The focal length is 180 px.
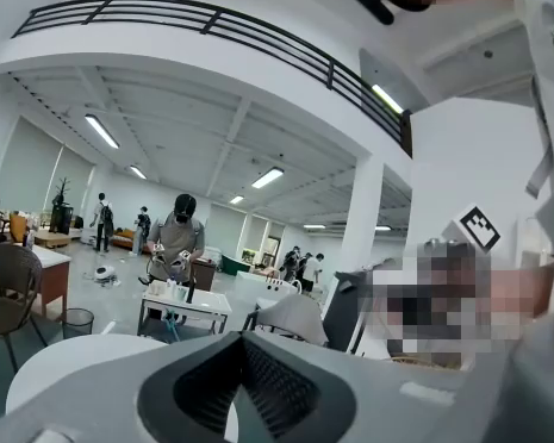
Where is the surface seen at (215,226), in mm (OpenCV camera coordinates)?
(-1823, 138, 5076)

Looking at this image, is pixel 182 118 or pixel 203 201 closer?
pixel 182 118

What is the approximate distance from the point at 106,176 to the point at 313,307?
19.816ft

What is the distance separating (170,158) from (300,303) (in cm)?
427.9

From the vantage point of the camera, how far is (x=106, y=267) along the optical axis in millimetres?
2255

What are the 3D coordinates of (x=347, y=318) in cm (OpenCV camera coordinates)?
(52.4, 67.2, 115.6)

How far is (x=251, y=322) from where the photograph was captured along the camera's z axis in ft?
3.48

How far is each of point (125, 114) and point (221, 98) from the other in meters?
1.56

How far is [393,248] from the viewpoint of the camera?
14.458 ft

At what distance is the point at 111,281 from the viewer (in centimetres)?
221.9

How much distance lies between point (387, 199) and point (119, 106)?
16.704ft

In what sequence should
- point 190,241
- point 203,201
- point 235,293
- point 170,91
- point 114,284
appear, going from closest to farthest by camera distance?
1. point 190,241
2. point 170,91
3. point 114,284
4. point 235,293
5. point 203,201

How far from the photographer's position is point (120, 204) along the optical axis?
3946 mm

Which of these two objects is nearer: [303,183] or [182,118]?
[182,118]

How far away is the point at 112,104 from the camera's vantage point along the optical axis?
1.76 meters

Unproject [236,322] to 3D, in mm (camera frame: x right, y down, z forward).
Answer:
(-657, 1745, 2736)

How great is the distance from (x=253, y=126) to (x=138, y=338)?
8.698ft

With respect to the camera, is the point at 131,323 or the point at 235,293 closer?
the point at 131,323

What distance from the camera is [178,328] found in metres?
1.30

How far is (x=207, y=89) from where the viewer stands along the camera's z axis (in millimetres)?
1775

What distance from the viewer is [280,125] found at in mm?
2308

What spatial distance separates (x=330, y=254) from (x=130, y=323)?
15.815ft

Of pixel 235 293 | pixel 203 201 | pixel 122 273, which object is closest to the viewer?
pixel 122 273
